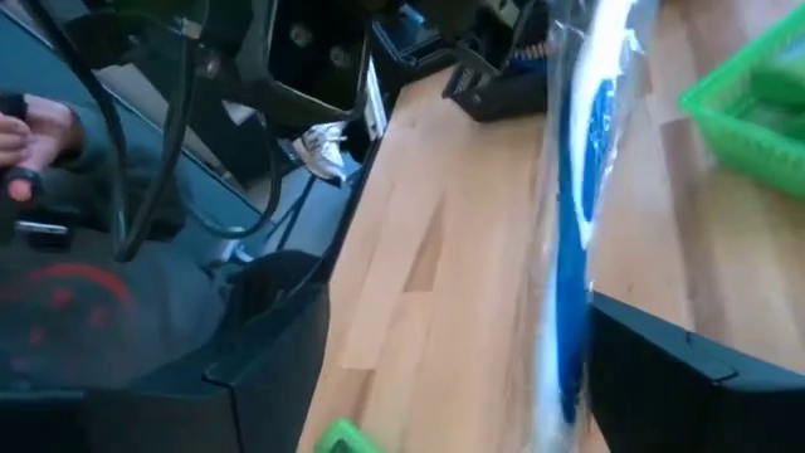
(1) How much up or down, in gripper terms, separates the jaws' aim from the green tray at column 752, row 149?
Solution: up 1.7 centimeters
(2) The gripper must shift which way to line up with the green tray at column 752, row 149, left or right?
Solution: right
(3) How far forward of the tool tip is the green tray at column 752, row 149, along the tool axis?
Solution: 13.5 centimeters
